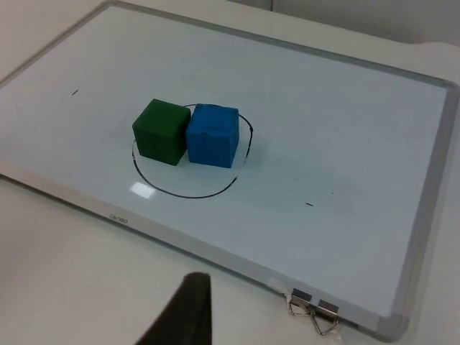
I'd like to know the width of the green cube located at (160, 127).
2.4 inches
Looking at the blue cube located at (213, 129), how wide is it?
2.4 inches
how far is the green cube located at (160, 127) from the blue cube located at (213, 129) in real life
2.3 inches
